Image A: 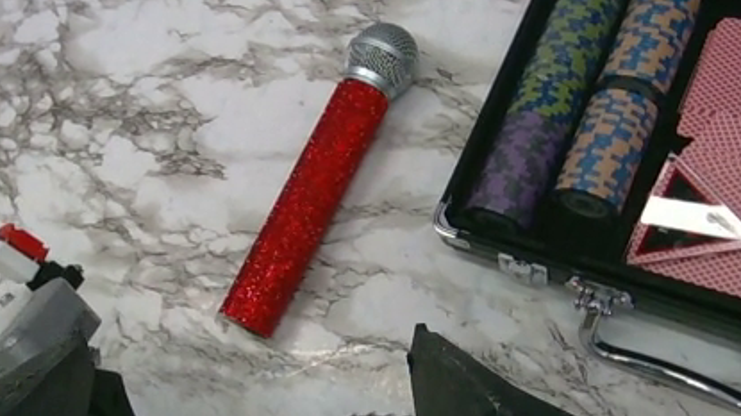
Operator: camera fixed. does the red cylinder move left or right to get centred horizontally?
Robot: Right.
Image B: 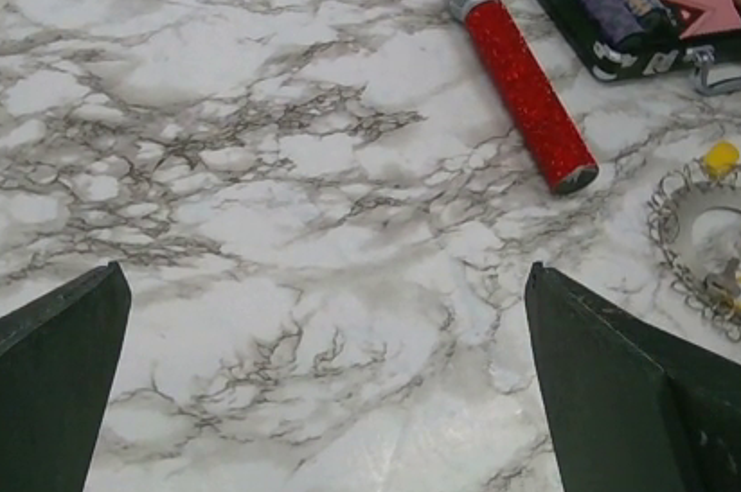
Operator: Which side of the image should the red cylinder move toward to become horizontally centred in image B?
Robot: Left.
